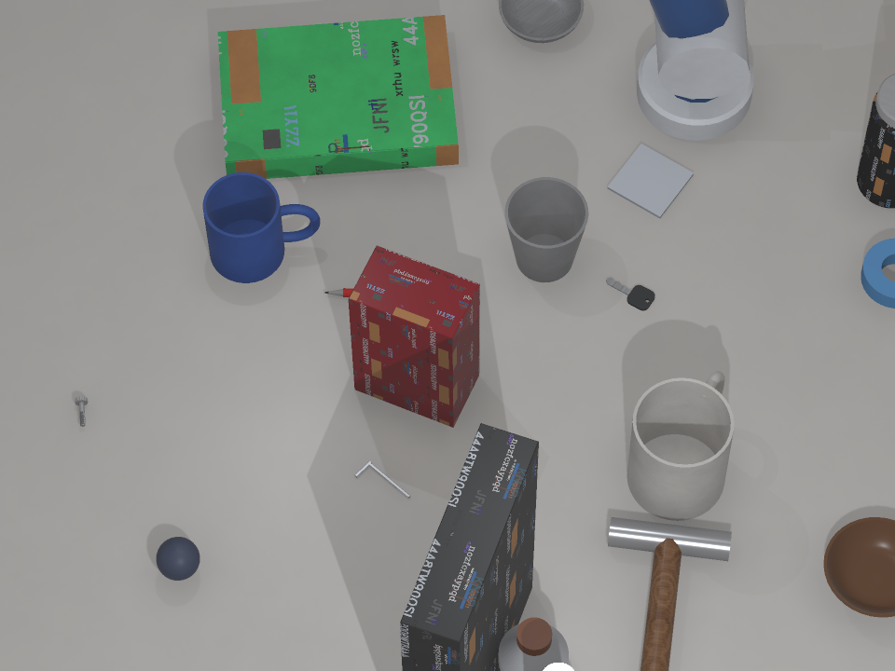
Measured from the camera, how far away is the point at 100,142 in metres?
2.89

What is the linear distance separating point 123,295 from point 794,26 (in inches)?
28.81

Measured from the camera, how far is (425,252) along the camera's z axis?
2.82 metres

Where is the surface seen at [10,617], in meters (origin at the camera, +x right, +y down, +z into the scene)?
(-0.394, 0.255, 2.636)

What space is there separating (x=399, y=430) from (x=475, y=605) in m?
0.43

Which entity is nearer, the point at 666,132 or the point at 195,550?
the point at 195,550

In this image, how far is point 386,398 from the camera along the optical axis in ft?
8.97

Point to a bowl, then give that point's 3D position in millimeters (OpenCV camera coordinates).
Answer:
[541,18], at (95, -321, 2953)

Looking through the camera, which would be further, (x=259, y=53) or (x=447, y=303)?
(x=259, y=53)

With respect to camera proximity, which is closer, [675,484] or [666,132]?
[675,484]

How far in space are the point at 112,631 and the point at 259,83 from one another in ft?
1.92

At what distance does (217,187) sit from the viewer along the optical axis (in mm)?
2769

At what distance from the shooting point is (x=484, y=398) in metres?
2.74

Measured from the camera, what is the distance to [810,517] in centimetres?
268.0

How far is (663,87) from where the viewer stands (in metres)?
2.87

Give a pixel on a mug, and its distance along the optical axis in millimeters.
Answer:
(249, 226), 2833 millimeters

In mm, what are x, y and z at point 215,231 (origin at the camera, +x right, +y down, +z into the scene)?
(-217, -98, 2740)

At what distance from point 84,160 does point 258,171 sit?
176mm

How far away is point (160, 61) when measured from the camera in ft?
9.63
